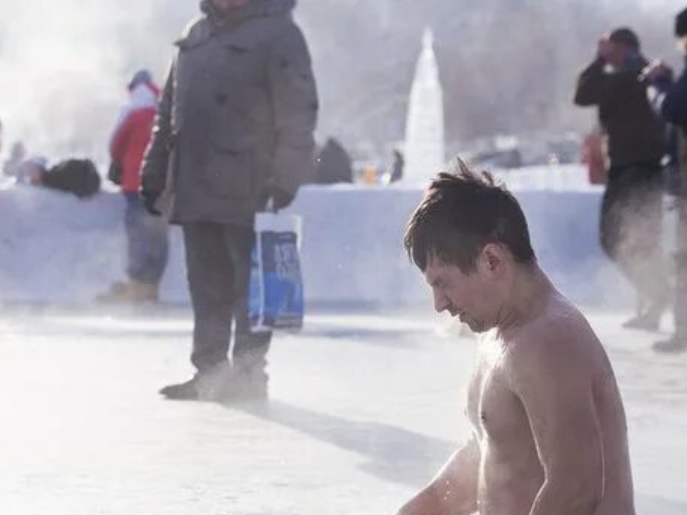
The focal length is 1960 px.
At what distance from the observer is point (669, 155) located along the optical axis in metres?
11.0

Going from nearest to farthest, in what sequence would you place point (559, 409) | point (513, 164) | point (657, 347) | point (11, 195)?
point (559, 409) → point (657, 347) → point (11, 195) → point (513, 164)

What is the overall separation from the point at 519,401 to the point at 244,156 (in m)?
4.49

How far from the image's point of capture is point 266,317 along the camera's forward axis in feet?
32.5

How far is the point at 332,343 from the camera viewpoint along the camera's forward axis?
1029 centimetres

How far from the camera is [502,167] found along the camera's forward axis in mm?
54625

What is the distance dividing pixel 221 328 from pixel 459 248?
459cm

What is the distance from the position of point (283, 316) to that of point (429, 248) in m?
7.10

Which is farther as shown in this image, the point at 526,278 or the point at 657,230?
the point at 657,230

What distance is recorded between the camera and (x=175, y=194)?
25.1ft

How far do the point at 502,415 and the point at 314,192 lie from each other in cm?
1102

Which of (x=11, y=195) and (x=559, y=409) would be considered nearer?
(x=559, y=409)

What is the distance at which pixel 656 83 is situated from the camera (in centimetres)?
1126

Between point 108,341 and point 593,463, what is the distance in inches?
293

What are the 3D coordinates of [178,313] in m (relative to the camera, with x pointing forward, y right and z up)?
(12.64, -1.07, -0.36)

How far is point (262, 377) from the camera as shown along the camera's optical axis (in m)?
7.69

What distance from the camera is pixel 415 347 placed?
10010 millimetres

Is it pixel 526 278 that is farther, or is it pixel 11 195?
pixel 11 195

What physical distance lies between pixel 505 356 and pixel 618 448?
0.80 feet

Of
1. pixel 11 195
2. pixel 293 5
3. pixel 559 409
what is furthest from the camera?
pixel 11 195

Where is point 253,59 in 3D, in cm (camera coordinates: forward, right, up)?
(762, -35, 77)

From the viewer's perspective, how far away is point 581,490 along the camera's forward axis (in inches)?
120

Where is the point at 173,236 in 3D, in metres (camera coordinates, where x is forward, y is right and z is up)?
(14.15, -1.22, 0.15)
